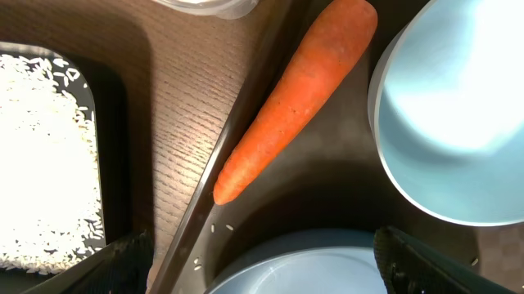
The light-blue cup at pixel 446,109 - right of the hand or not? yes
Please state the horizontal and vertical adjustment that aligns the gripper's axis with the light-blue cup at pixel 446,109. It's 111 mm to the right and 23 mm up in the gripper's frame.
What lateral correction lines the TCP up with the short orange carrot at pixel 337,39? That's 36 mm to the right.
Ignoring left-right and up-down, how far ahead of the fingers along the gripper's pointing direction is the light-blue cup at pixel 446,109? Roughly 83 mm.
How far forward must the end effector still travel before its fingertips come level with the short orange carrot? 64 mm along the approach axis.
